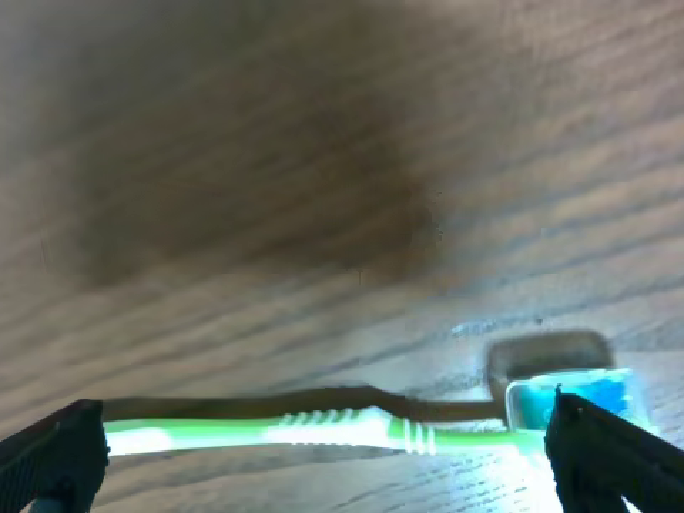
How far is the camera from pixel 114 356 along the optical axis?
5.89 inches

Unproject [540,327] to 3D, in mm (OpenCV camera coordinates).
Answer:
(59, 21, 140)

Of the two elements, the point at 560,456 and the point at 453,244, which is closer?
the point at 560,456

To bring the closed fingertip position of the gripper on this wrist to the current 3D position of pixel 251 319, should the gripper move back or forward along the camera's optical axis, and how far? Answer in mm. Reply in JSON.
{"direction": "forward", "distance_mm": 50}

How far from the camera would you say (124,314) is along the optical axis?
0.15m

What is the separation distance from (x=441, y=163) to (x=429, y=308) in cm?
4.3

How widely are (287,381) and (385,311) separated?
0.127ft

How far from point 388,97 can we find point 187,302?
0.287ft

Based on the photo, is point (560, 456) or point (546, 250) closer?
point (560, 456)

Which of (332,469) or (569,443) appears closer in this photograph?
(569,443)

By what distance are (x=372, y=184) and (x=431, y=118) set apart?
0.081ft

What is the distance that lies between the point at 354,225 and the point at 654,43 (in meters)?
0.09

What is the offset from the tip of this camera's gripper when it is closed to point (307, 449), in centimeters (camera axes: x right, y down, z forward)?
(-0.5, 2.9, 5.6)

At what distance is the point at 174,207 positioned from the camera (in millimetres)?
141

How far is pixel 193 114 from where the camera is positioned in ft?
0.45

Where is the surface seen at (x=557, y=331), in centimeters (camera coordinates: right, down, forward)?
(6.4, 2.2, 14.0)

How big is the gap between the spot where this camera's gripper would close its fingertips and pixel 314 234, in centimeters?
6.1

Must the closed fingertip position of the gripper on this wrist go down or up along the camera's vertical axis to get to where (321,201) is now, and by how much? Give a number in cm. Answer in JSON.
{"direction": "up", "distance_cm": 5.0}

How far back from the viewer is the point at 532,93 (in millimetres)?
131

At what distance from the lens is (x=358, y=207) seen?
0.14 metres

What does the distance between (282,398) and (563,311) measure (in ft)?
0.29

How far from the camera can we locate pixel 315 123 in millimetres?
135

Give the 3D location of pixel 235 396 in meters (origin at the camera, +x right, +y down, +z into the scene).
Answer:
(-0.035, 0.046, 0.149)

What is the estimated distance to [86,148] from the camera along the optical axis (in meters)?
0.14

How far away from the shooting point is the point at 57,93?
5.41 inches
